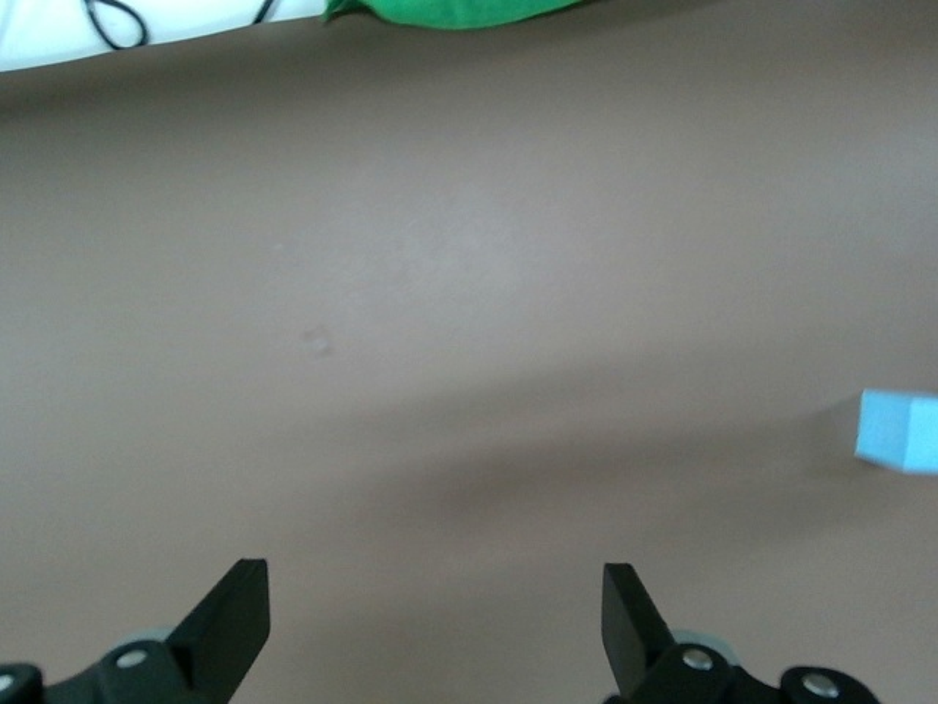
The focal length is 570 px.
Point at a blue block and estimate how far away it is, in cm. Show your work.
Pixel: (897, 433)
Edges: (896, 392), (896, 468)
Size in pixels = 468 - 392 = 76 px
Physical size ≈ 6.8 cm
Distance = focal length · physical size / size in pixels = 570 · 6.8 / 76 = 51.0 cm
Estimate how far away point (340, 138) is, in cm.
49.1
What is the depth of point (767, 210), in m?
0.502
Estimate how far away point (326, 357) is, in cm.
51.4
